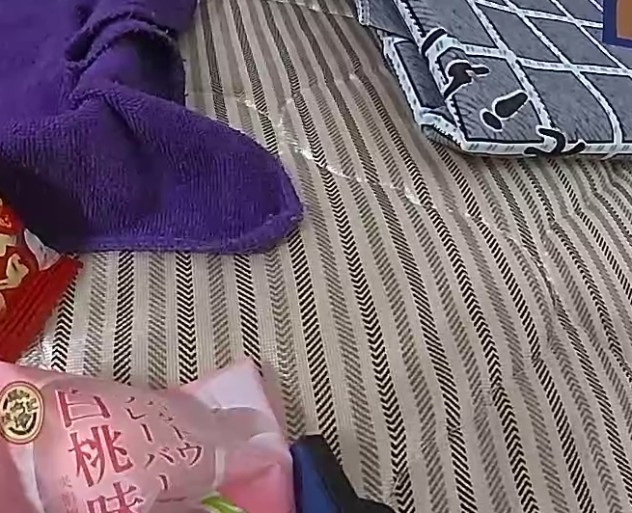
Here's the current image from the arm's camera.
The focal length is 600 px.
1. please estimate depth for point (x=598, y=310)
17 centimeters
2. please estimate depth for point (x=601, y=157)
21 centimeters
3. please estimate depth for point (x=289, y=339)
15 centimeters
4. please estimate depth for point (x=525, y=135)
19 centimeters
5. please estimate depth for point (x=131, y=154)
15 centimeters
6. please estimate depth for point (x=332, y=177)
19 centimeters
